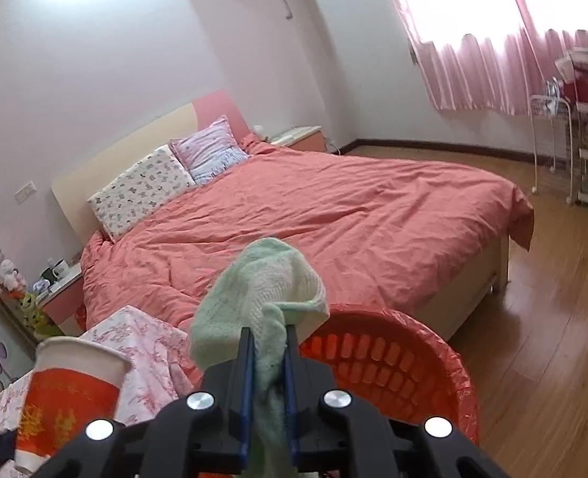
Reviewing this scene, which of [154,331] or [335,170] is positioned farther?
[335,170]

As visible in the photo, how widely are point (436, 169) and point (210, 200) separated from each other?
1.185 meters

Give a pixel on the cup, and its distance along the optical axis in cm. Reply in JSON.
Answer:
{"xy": [68, 390], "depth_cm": 12.3}

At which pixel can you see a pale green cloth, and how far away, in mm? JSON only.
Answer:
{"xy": [260, 284], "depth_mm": 144}

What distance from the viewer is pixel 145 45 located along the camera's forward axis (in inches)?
76.78

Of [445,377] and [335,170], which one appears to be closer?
[445,377]

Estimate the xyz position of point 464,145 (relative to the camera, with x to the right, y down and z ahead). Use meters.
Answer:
(1.326, -0.731, 2.213)

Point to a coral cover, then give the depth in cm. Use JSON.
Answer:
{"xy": [324, 226], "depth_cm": 106.3}

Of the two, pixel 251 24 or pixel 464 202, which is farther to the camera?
pixel 251 24

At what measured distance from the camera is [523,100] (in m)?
1.533

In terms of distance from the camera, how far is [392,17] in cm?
202.5

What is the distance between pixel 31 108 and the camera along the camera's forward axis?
1605 mm

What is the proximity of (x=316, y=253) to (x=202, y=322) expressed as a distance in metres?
0.784

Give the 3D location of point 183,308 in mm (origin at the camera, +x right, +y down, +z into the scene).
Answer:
(-325, 203, 909)

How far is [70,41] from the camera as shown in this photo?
64.05 inches

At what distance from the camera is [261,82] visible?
2.520 metres

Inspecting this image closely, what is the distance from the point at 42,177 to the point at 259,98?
70.97 inches

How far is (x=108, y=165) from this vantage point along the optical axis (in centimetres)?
195.0

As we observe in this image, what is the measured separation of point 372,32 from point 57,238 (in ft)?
9.557

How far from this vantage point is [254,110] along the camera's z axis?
2548 millimetres
